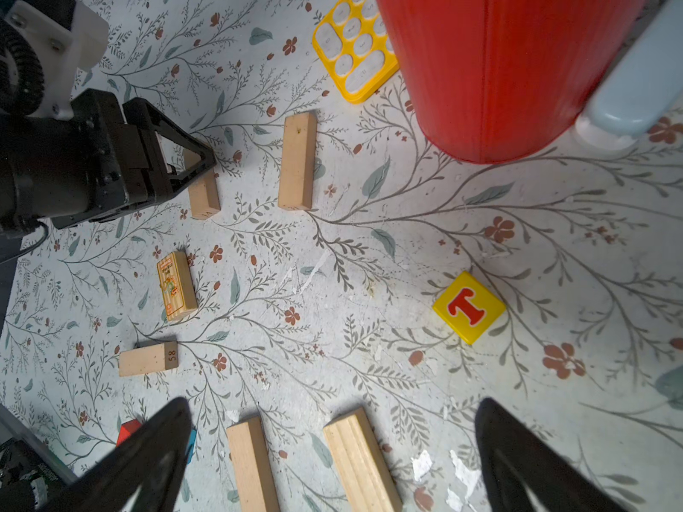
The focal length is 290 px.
Operator: Between the yellow lettered cube at pixel (468,307) and point (185,455), which is nearer the lens?
Robot: Point (185,455).
Operator: Let me know the depth of point (521,285). I need it in metres.
Robot: Approx. 0.175 meters.
Operator: Which is the far one, point (25,97) or point (234,150)?
Robot: Point (234,150).
